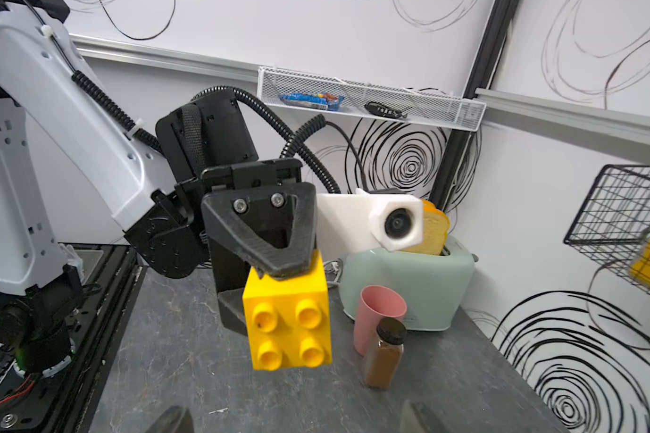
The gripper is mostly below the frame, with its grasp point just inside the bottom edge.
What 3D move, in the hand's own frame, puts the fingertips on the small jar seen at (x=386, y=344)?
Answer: In gripper coordinates, the offset from the fingertips to the small jar seen at (x=386, y=344) is 13 cm to the right, 26 cm down and 30 cm forward.
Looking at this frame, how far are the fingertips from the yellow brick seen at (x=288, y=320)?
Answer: The gap from the gripper tips to the yellow brick seen at (x=288, y=320) is around 3 cm.
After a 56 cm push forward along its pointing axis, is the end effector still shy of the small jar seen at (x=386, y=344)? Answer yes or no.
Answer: No
